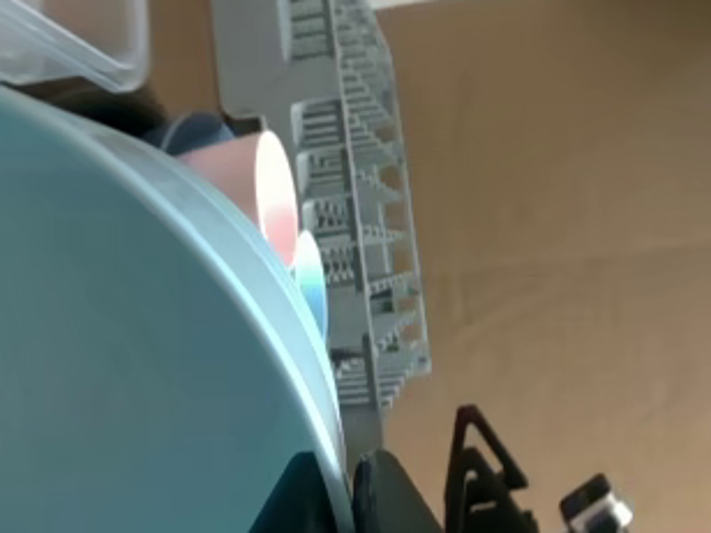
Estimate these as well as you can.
Q1. From the camera's viewpoint, is the point at (111, 467) closer in than the point at (631, 197)? Return a boolean.
A1. True

Q2. Find the distance between the point at (575, 70) and the camera. Round it.
A2. 107 centimetres

Q3. Which one's further back, the point at (199, 44) or the point at (451, 361)?
A3. The point at (451, 361)

